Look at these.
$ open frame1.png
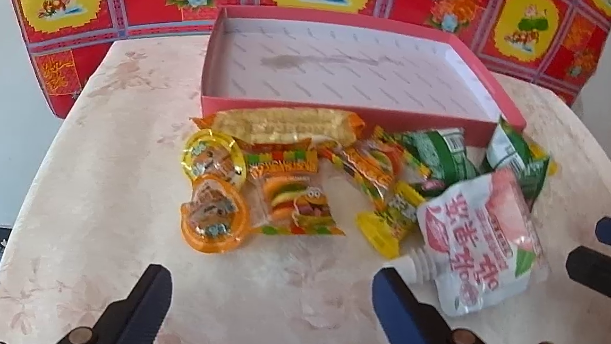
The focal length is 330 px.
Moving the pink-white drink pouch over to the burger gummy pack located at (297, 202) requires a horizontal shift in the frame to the left.
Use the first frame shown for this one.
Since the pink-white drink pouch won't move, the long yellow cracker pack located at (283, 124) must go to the right in the image to meet it.
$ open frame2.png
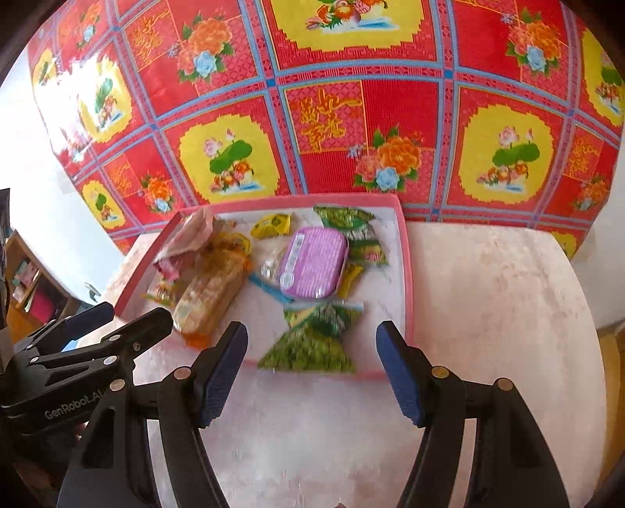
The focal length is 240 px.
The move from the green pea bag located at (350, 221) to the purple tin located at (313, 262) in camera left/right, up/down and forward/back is 3.3 cm to the left, 3.6 cm down and 3.1 cm back.
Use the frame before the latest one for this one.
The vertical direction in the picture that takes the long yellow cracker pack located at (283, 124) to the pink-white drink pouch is down.
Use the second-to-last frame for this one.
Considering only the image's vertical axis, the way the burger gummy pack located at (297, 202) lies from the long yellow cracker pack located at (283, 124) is down.
